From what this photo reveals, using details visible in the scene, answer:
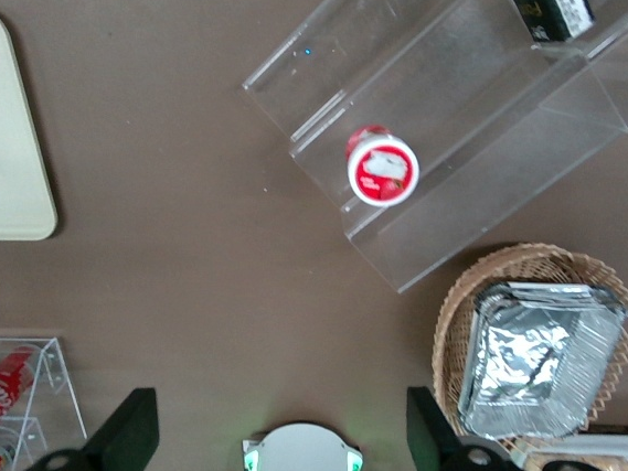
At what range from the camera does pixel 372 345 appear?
0.60 m

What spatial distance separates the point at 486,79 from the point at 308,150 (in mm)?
206

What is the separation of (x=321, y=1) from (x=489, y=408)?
534mm

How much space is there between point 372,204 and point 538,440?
482 mm

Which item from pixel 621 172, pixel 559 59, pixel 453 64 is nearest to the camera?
pixel 559 59

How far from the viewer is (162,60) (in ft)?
1.52

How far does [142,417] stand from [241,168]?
40.7 cm

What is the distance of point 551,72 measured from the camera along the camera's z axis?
33.5 cm

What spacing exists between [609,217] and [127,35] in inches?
23.69

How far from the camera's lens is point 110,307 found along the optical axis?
1.922 feet

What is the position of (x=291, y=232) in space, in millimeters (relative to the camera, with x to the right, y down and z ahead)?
(-28, -4, 539)

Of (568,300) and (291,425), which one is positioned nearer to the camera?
(568,300)

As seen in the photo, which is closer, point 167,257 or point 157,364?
point 167,257

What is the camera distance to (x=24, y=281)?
0.57 meters

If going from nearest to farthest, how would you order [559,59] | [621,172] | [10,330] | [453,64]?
[559,59], [453,64], [621,172], [10,330]

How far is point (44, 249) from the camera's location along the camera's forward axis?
55.4 cm

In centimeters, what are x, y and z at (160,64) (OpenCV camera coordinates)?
(-16.8, -18.7, 46.5)

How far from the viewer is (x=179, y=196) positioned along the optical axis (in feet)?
1.72

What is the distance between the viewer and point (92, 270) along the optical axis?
1.852ft

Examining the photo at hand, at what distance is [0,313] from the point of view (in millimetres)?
593

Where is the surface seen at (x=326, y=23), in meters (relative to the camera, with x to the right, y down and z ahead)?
(0.013, -0.222, 0.447)

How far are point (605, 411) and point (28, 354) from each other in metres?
0.86

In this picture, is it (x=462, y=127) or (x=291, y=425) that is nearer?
(x=462, y=127)
